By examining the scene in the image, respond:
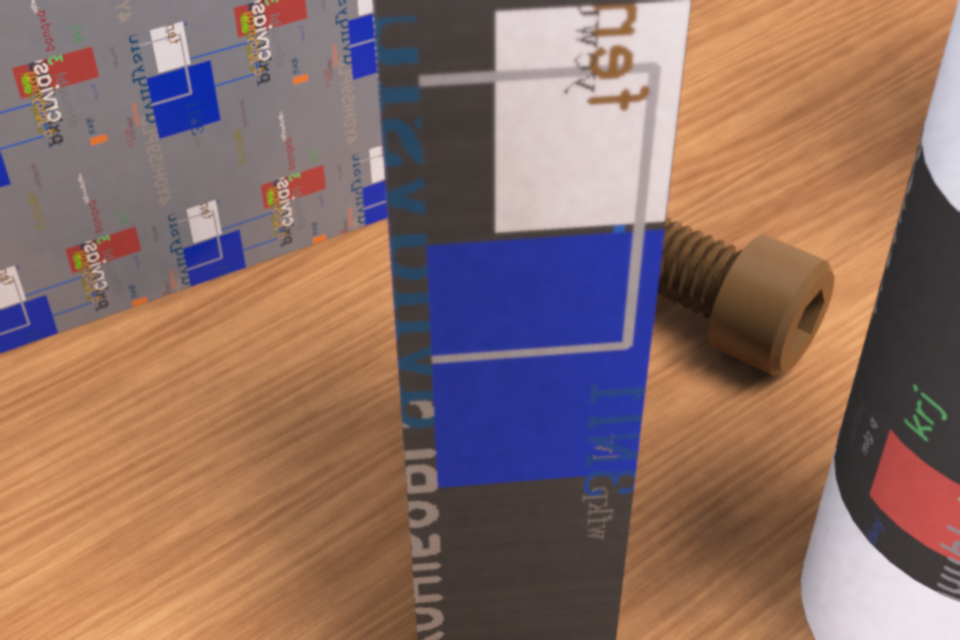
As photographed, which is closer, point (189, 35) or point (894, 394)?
point (894, 394)

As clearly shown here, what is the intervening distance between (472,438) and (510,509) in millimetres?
19

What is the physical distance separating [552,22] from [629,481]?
87mm

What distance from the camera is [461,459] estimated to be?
0.667 ft

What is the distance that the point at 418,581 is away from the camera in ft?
0.736

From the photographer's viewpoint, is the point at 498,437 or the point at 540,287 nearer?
the point at 540,287

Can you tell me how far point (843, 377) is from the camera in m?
0.325

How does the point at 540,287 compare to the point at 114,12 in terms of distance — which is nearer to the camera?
the point at 540,287

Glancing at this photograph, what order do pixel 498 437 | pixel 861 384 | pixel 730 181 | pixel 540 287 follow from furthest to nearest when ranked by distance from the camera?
pixel 730 181, pixel 861 384, pixel 498 437, pixel 540 287

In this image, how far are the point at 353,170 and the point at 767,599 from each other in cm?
15.9

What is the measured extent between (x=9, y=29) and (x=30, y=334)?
0.086 metres

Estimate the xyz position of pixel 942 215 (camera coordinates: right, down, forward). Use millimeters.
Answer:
(69, -16, 193)

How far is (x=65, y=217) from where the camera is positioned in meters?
0.317

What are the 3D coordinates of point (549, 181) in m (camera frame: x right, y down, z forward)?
(0.009, -0.018, 0.167)

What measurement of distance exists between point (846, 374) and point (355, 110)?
0.144 metres

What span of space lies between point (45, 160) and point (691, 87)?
21.0cm

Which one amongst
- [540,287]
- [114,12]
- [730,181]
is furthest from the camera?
[730,181]

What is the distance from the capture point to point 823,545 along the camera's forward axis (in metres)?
0.259

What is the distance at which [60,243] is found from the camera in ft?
1.051

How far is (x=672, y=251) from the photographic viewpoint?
1.072 feet

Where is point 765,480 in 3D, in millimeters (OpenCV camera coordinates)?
(66, 37, 301)

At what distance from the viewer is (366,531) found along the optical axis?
290mm

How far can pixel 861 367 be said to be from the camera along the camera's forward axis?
9.19 inches
